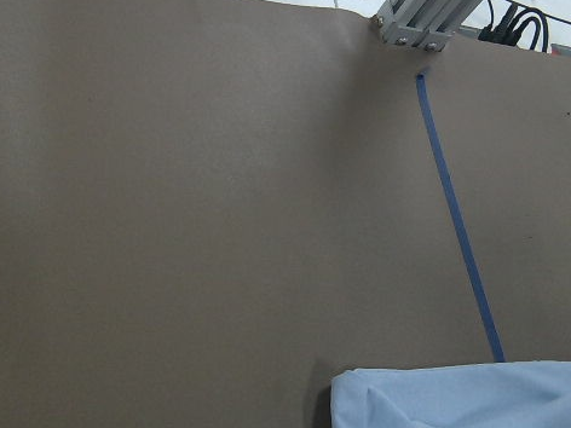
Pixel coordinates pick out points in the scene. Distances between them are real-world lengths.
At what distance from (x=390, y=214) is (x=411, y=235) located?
0.023 meters

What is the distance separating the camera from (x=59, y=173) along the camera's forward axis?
345 millimetres

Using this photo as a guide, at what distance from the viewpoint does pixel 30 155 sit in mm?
343

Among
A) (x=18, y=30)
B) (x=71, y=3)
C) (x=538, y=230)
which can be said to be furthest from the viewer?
(x=538, y=230)

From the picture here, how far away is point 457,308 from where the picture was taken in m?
0.410

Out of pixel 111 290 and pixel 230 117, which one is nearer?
pixel 111 290

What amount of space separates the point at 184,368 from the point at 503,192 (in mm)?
313

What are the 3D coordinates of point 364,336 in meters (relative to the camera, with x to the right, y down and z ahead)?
(0.053, 0.082, 0.373)

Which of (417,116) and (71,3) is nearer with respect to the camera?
(71,3)

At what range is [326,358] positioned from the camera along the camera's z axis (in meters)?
0.357

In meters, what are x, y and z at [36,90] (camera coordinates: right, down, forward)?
(-0.158, -0.079, 0.362)

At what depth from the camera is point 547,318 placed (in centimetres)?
43.9

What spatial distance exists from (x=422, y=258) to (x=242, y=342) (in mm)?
156

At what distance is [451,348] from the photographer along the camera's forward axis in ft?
1.292

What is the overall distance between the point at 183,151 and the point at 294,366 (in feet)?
0.524

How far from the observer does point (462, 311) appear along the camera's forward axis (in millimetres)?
411

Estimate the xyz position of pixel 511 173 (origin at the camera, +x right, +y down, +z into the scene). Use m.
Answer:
(0.202, -0.036, 0.497)

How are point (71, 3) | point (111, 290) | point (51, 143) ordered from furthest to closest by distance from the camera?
point (71, 3), point (51, 143), point (111, 290)

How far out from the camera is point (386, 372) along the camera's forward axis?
0.361 meters

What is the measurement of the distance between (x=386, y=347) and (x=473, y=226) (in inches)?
5.47

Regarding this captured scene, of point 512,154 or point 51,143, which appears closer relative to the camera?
point 51,143

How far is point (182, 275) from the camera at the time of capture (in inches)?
13.62

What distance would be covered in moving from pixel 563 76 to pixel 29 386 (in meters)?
0.575
